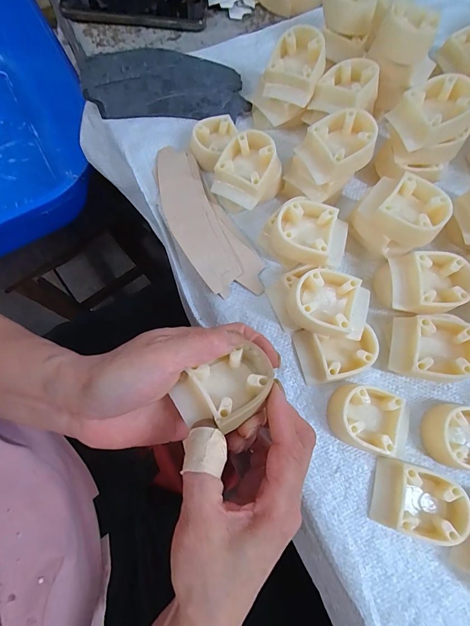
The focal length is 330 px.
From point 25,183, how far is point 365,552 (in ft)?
2.389

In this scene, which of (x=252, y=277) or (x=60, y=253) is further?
(x=60, y=253)

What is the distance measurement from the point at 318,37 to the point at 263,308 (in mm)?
247

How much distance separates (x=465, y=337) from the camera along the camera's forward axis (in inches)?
9.58

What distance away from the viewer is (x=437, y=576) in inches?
9.14

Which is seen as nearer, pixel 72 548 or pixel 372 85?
pixel 72 548

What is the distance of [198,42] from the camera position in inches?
15.14

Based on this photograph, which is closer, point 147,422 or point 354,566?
point 147,422

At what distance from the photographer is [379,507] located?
0.242m

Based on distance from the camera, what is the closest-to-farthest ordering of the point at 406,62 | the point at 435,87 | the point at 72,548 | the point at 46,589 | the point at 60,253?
the point at 46,589 < the point at 72,548 < the point at 435,87 < the point at 406,62 < the point at 60,253

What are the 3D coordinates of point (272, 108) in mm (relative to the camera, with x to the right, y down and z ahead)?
(37, -200, 320)

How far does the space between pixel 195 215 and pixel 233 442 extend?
0.658 feet

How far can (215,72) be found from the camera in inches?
13.78

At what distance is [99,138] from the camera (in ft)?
1.140

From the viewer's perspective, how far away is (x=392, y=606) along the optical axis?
22.6cm

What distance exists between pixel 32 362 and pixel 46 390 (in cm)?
2.1

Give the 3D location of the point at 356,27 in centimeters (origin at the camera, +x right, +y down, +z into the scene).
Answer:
(12.3, -28.7, 32.9)

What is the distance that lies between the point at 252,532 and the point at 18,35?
2.803 ft

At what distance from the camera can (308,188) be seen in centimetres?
29.2

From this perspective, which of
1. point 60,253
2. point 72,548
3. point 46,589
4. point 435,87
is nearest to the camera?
point 46,589

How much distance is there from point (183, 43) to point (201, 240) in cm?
27.0

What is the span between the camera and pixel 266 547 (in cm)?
16.6

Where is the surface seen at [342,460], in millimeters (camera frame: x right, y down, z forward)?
(83, 114, 253)
